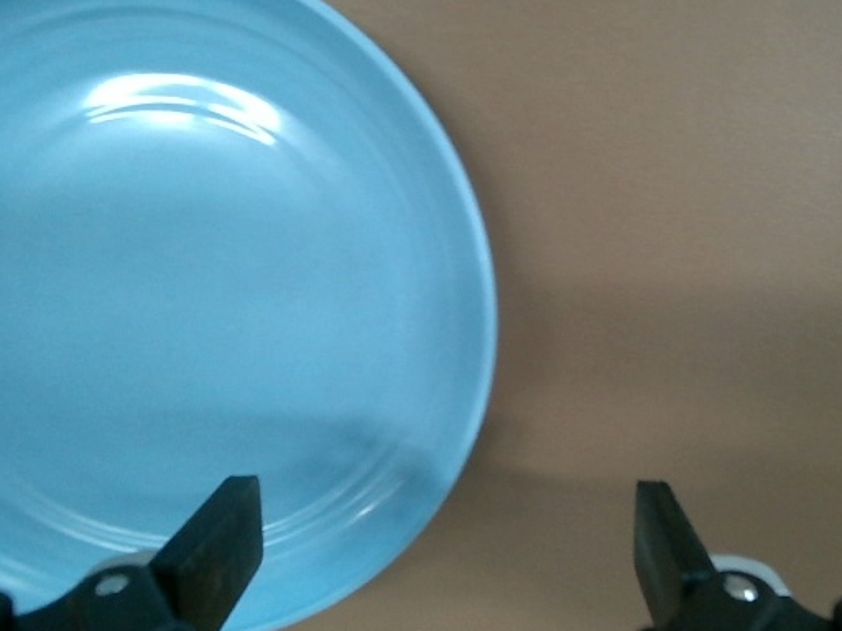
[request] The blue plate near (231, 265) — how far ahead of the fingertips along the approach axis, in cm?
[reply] Around 3.2 centimeters
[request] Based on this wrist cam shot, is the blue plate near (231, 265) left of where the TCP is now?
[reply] Yes
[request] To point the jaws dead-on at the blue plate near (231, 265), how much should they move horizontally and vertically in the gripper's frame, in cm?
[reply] Left 6.8 centimeters, then up 5.6 centimeters
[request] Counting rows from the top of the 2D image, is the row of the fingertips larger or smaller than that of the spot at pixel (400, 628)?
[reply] Smaller
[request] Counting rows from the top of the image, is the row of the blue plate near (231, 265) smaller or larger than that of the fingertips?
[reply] Smaller
